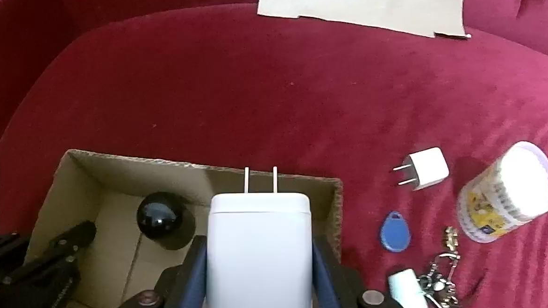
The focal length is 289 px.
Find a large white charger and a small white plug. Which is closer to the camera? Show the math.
Large white charger: at (260, 256), depth ≈ 10.5 cm
Small white plug: at (425, 166), depth ≈ 20.7 cm
Depths: 10.5 < 20.7
Closer to the camera: large white charger
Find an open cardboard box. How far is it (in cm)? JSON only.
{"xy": [78, 181], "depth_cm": 20.9}
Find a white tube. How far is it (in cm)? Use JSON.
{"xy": [406, 287], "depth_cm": 17.3}
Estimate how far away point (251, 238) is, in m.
0.11
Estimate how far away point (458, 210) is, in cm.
20.7
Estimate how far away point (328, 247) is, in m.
0.11
